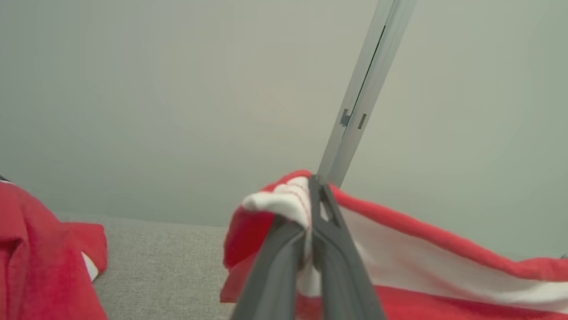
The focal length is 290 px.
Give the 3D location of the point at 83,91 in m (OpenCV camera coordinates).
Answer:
(-0.337, -0.115, 0.493)

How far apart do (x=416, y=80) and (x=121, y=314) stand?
0.647 m

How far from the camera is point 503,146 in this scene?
0.732m

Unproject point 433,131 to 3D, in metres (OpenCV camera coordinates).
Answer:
(0.359, -0.068, 0.679)

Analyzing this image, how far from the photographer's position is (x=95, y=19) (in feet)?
1.498

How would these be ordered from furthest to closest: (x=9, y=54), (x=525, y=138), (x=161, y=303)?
(x=525, y=138) → (x=9, y=54) → (x=161, y=303)

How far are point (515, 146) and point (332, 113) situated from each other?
0.539 metres

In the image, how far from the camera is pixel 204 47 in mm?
507

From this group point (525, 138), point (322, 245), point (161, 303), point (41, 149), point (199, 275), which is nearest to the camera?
point (322, 245)

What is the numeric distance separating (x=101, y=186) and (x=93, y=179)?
20 millimetres

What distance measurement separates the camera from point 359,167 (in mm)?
683

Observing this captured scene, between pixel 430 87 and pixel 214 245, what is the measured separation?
22.53 inches

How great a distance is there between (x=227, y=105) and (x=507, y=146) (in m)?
0.725

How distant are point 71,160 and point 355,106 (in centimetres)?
56.3

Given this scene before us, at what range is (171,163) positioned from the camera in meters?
0.576

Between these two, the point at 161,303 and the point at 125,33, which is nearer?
the point at 161,303

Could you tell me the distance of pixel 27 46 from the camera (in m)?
0.450

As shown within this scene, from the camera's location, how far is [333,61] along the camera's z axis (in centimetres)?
56.6

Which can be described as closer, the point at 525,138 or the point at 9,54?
the point at 9,54

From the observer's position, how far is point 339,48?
1.831ft

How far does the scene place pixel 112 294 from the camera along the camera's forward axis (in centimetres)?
22.3

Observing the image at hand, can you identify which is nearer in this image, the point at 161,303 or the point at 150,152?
the point at 161,303

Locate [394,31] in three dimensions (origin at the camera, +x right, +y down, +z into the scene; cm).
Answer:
(22.2, -25.7, 57.4)
